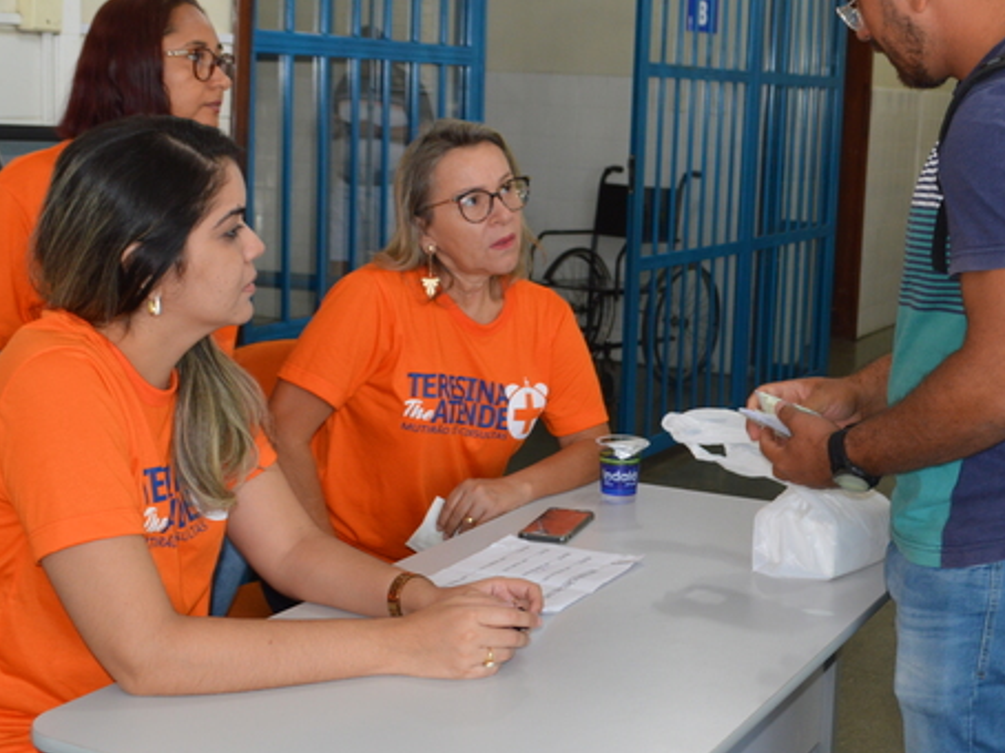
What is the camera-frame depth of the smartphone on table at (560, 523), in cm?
212.1
